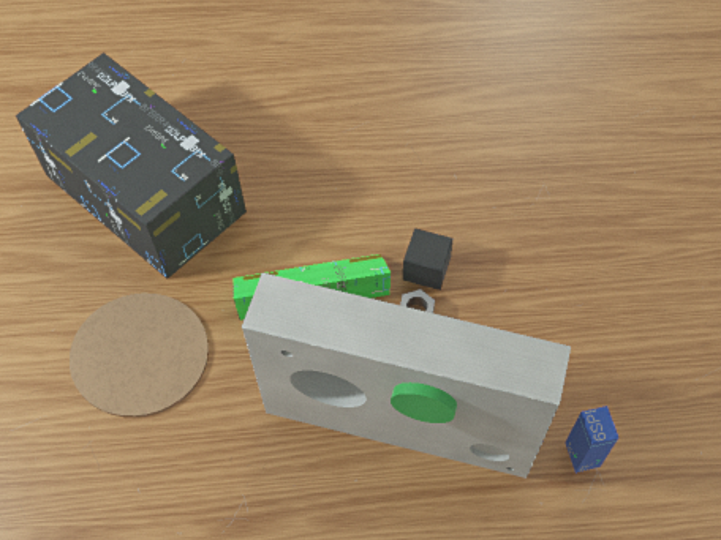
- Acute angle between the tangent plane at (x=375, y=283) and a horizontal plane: 89 deg
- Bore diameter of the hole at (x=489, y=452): 2.9 cm
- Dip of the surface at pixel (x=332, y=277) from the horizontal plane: 38 deg
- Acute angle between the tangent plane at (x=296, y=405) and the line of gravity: 0 deg
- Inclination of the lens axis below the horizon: 59 deg
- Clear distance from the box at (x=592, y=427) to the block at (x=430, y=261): 15.8 cm
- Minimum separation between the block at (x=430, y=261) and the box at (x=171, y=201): 14.2 cm
